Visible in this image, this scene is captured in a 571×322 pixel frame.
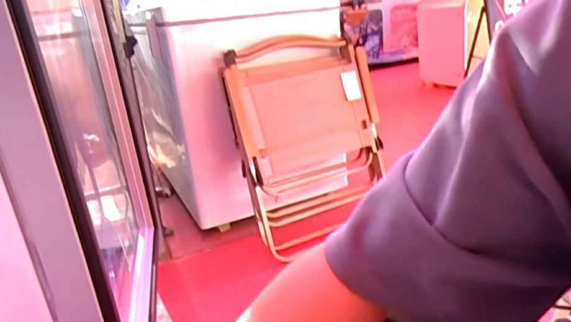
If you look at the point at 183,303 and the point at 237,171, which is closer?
the point at 183,303

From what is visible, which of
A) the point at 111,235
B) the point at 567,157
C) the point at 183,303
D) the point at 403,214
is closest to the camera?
the point at 567,157

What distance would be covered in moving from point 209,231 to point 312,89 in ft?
2.26

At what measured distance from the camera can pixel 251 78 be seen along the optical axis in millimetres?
1444

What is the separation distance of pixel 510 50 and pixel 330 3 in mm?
1659

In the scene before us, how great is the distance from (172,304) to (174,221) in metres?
0.60

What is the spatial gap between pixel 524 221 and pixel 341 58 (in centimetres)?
149.4

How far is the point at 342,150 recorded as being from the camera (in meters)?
1.65

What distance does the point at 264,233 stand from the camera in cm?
151.5

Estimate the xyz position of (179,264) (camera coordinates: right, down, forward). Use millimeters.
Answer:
(-383, 372, 1525)

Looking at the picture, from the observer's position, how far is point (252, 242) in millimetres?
1621

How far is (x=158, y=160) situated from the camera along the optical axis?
102.71 inches

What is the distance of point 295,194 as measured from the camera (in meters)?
1.65

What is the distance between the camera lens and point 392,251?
322 millimetres

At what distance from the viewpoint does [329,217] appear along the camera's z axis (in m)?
1.65

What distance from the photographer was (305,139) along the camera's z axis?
5.069 ft

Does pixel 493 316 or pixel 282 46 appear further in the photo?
pixel 282 46

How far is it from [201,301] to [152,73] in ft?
3.75

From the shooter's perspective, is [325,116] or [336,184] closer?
[325,116]

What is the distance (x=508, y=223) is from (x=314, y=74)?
135.2 centimetres

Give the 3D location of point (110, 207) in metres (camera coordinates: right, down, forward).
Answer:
(-0.897, 0.236, 2.165)

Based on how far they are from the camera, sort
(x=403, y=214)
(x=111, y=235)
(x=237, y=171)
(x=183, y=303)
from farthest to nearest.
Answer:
(x=237, y=171) → (x=111, y=235) → (x=183, y=303) → (x=403, y=214)

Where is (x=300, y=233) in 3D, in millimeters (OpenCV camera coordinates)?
(57, 271, 1589)
